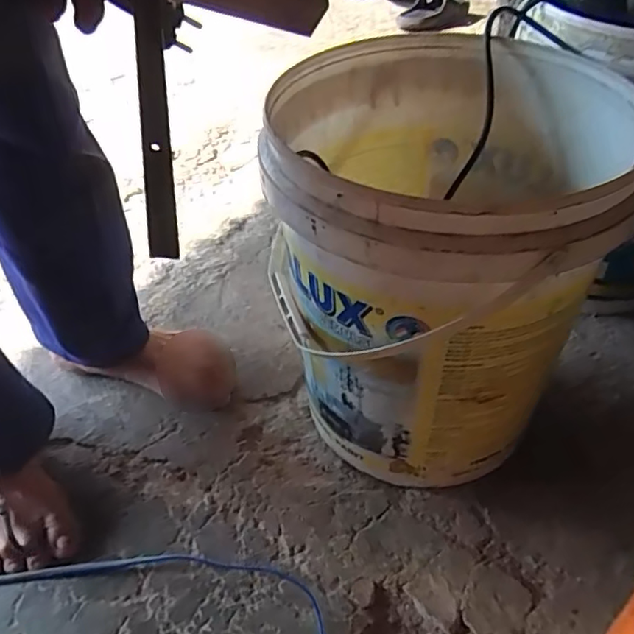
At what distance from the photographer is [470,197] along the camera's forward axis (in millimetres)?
678

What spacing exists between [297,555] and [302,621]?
0.06 metres

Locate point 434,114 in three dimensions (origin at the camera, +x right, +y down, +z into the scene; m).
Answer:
(0.127, -0.218, 0.629)

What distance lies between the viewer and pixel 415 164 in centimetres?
65.3

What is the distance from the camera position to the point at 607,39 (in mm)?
571

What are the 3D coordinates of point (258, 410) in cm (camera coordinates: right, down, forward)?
(-7.1, 11.4, 70.9)

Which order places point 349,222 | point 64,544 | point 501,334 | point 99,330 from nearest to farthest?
point 349,222 < point 501,334 < point 64,544 < point 99,330

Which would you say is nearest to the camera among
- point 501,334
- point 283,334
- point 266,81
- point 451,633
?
point 501,334

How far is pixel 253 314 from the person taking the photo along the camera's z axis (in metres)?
0.82

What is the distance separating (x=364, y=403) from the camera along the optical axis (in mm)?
543

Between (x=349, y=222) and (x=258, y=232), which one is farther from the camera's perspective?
(x=258, y=232)

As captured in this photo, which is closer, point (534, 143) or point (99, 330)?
point (534, 143)

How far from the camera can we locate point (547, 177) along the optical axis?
0.59 metres

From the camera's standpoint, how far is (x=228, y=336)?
2.609ft

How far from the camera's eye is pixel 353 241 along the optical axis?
39.5cm

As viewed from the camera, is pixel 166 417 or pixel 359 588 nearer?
pixel 359 588

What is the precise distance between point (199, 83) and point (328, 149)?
934mm

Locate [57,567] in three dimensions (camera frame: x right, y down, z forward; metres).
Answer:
(-0.255, 0.246, 0.574)

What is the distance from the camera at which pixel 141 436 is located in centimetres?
68.6

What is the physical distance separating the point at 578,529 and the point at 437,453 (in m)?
0.17

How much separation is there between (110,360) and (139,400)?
6.5 cm

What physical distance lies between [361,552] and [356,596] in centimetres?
4.1

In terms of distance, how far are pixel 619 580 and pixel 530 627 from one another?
0.336 ft
